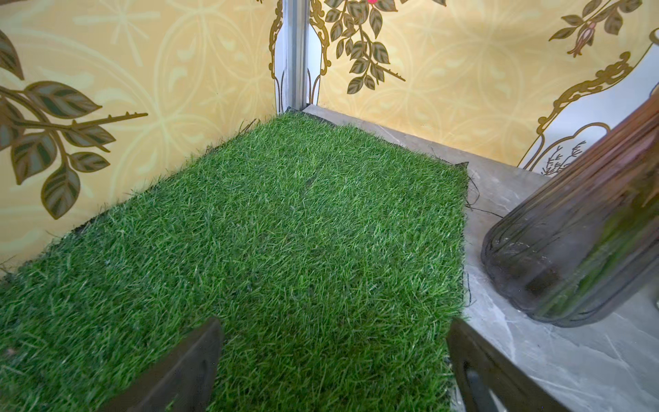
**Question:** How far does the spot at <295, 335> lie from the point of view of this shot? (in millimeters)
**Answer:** 170mm.

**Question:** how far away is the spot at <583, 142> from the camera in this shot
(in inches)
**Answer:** 15in.

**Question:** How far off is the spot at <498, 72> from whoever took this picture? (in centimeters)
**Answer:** 38cm.

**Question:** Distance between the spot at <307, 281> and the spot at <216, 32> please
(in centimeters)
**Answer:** 31cm.

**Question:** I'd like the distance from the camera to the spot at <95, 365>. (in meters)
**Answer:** 0.15m.

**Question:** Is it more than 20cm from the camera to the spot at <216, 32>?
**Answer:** Yes.

